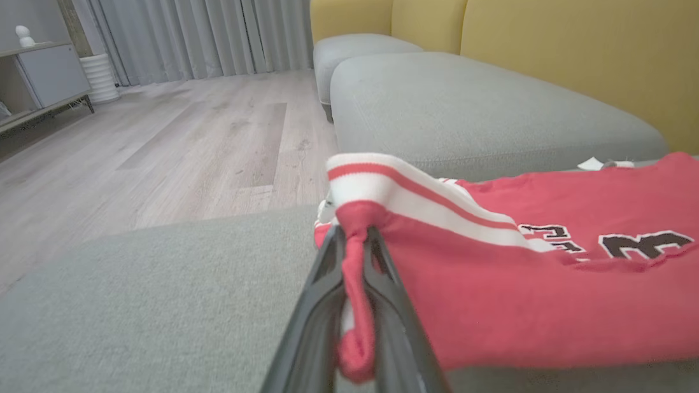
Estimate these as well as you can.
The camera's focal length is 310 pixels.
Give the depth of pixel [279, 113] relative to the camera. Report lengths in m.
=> about 1.930 meters
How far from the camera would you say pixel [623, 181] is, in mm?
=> about 302 millimeters
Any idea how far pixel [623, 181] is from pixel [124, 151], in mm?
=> about 1884 millimeters
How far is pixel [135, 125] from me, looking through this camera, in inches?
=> about 75.7 inches
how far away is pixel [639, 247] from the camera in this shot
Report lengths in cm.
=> about 21.4 centimeters
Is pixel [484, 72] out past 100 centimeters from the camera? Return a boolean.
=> false
